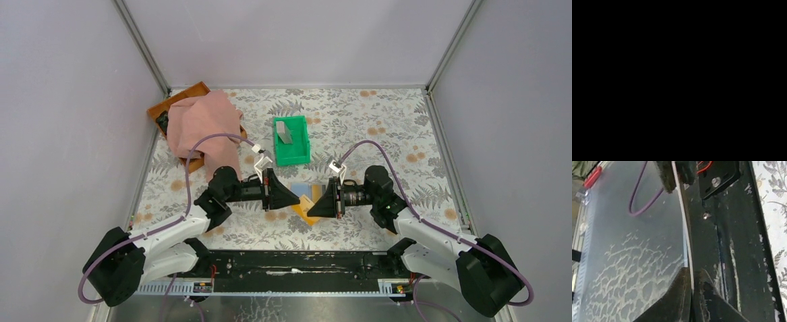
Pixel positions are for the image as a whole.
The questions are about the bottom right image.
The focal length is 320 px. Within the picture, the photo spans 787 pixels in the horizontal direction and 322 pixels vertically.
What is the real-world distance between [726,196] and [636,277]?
21.4 cm

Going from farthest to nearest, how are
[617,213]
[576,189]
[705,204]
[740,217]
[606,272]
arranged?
[576,189] > [617,213] > [606,272] > [705,204] > [740,217]

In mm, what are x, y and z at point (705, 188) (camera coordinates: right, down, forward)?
(38, -77, 463)

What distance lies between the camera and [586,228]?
33.21 inches

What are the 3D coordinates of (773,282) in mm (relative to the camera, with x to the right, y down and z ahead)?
(96, 42, 323)

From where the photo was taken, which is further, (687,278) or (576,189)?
(576,189)

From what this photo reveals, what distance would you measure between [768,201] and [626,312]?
298 mm

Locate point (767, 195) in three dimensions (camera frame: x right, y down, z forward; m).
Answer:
(0.104, -0.054, 0.370)

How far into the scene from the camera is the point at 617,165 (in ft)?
2.713

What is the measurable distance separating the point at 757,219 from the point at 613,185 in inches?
20.15

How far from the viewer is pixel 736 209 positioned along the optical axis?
1.324 feet

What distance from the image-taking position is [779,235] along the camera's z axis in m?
0.336

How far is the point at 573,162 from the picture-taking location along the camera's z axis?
1401 mm

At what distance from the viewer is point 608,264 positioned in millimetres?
652

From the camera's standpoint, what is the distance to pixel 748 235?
14.64 inches

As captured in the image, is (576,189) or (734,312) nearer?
(734,312)

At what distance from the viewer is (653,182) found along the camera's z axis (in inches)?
24.60

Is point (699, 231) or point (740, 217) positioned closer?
point (740, 217)

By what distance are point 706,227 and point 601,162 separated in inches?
24.18

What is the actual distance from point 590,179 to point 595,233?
8.89 inches

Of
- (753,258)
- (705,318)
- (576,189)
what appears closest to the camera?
(705,318)

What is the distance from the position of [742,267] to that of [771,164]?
0.133 m

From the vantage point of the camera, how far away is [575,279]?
0.775 metres
